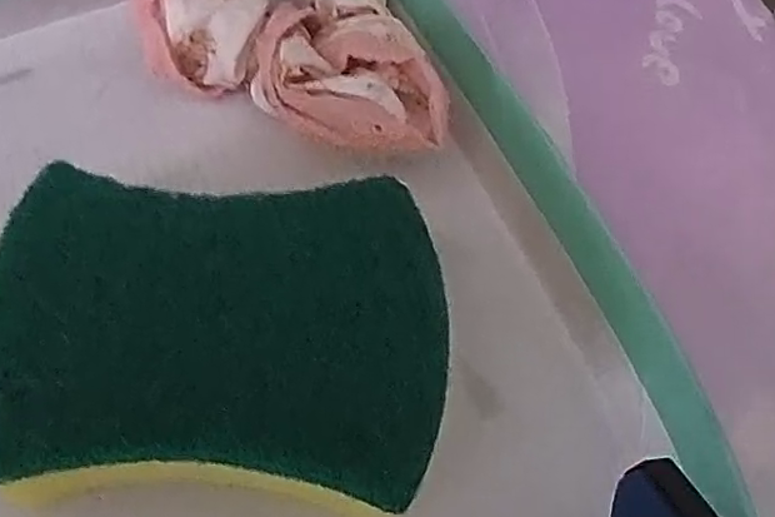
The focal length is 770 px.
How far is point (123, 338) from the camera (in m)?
0.152
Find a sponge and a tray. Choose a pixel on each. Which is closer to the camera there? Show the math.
Sponge: at (209, 324), depth: about 15.4 cm
Tray: at (525, 155), depth: about 19.0 cm
Depths: 15.4 < 19.0
Closer to the camera: sponge
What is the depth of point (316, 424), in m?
0.144
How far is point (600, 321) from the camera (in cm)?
17.4
